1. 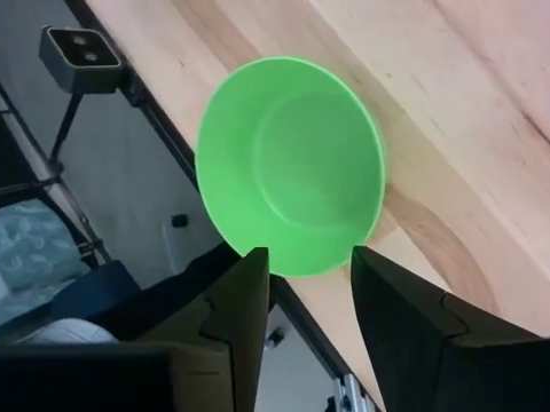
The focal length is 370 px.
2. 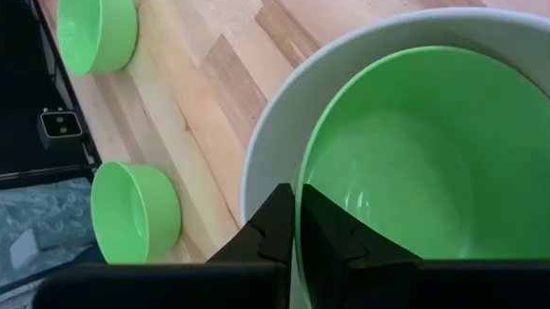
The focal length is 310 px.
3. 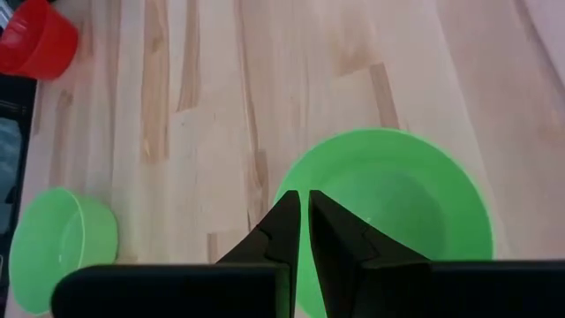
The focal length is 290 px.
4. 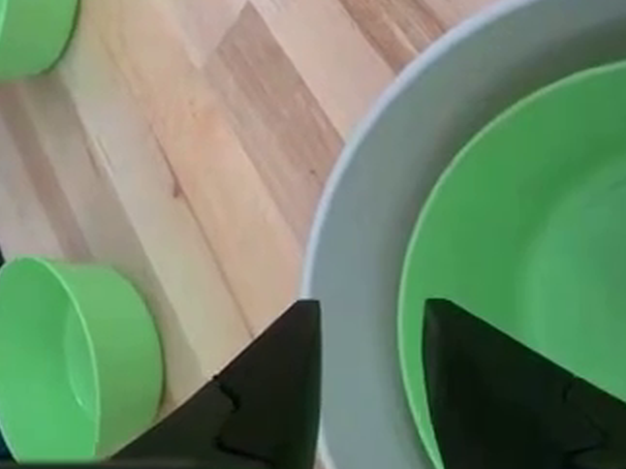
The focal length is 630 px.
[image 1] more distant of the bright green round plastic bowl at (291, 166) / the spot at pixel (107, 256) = The spot at pixel (107, 256)
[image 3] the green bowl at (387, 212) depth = 0.211 m
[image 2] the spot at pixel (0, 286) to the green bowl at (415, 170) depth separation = 1.441 m
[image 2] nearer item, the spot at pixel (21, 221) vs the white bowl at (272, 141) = The white bowl at (272, 141)
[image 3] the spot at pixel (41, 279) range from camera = 0.303 m
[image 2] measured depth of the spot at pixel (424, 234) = 0.135 m
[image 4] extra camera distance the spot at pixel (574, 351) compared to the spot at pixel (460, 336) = 0.090 m
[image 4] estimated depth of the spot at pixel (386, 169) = 0.153 m
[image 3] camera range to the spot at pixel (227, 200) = 0.256 m
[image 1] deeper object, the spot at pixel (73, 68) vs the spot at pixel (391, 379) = The spot at pixel (73, 68)
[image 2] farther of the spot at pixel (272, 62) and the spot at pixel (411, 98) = The spot at pixel (272, 62)
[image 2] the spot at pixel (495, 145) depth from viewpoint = 0.123 m
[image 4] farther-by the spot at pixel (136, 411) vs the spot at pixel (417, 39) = 0.091 m
